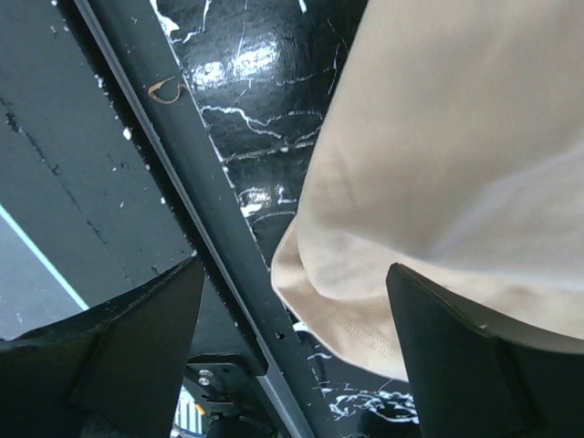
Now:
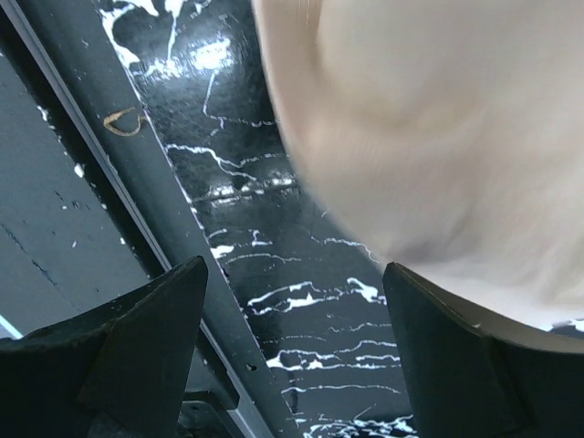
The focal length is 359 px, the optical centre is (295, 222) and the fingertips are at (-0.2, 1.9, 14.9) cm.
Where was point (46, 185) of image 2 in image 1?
[100, 148]
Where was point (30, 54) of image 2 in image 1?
[89, 31]
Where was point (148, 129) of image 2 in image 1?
[186, 95]
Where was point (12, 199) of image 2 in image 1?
[72, 162]
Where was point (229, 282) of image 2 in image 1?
[257, 242]
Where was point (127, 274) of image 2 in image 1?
[166, 234]
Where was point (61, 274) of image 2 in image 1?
[110, 233]
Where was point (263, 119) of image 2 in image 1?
[286, 78]
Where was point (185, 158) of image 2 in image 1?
[217, 118]
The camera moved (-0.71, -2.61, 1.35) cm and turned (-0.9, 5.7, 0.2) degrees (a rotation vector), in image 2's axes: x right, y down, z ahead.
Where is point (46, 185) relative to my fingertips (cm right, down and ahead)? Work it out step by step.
Same point in image 1: (100, 148)
Lens distortion: small
With the camera's turn undone = (100, 148) rotated by (0.9, -5.7, -0.2) degrees = (50, 138)
Disparity in y = 138 - 185 = -47 px
Pixels from centre = 138 - 222 = -84 px
Depth = (focal length * move down - pixels from centre * move ahead) / disparity = (359 * (-2.61) - (-84) * 1.35) / (-47) = (-936.99 - (-113.4)) / (-47) = -823.59 / (-47) = 17.5 cm
Right of the camera: about -12.3 cm
Down from the camera: about -1.8 cm
Offset = (right, down, depth) - fingertips = (-12.3, -1.8, 17.5) - (-0.2, 1.9, 14.9) = (-12.1, -3.7, 2.6) cm
Would the fingertips close on that exact spot? no
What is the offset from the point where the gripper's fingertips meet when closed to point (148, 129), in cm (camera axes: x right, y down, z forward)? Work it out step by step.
Same point in image 1: (186, 95)
Lens distortion: small
With the camera's turn undone = (186, 95) rotated by (0.9, -5.7, -0.2) degrees = (144, 84)
Disparity in y = 84 - 129 = -45 px
Pixels from centre = 84 - 222 = -138 px
Depth = (focal length * move down - pixels from centre * move ahead) / disparity = (359 * (-2.61) - (-138) * 1.35) / (-45) = (-936.99 - (-186.3)) / (-45) = -750.69 / (-45) = 16.7 cm
Right of the camera = (x - centre x) * depth / focal length = (148 - 295) * 16.7 / 359 = -6.8 cm
Down from the camera = (y - centre y) * depth / focal length = (129 - 222) * 16.7 / 359 = -4.3 cm
Offset = (right, down, depth) - fingertips = (-6.8, -4.3, 16.7) - (-0.2, 1.9, 14.9) = (-6.6, -6.2, 1.8) cm
Would the fingertips close on that exact spot? no
